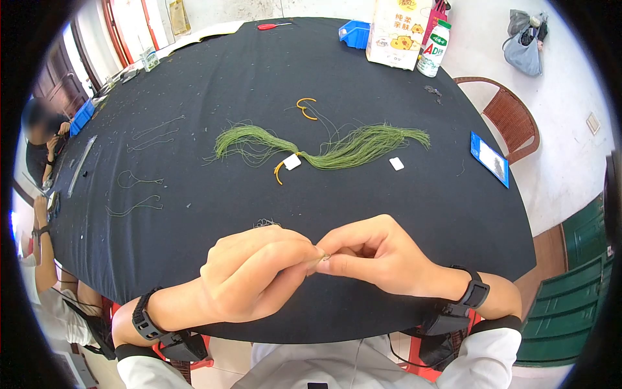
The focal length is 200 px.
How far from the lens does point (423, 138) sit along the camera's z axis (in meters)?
0.313

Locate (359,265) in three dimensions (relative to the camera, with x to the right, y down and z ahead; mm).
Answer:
(32, 49, 143)

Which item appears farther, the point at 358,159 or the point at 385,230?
the point at 358,159

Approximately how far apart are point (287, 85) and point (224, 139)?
0.582 ft

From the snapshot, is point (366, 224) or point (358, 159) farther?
point (358, 159)

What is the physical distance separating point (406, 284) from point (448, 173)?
24.9cm

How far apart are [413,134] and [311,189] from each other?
0.709ft

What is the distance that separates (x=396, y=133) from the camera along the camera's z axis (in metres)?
0.312

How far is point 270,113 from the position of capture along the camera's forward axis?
0.315 meters

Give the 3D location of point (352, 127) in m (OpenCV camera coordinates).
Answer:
(0.059, -0.120, 0.310)

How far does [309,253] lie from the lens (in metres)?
0.115

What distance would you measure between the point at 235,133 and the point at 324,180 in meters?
0.164

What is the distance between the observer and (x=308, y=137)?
29.3 centimetres

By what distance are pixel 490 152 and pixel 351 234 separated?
0.438 metres

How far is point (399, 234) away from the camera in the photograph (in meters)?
0.153

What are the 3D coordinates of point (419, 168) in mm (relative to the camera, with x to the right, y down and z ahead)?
(165, -52, 288)

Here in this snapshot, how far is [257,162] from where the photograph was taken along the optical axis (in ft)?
0.885

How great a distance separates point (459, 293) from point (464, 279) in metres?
0.016

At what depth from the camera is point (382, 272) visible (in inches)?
5.35

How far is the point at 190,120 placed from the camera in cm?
30.3
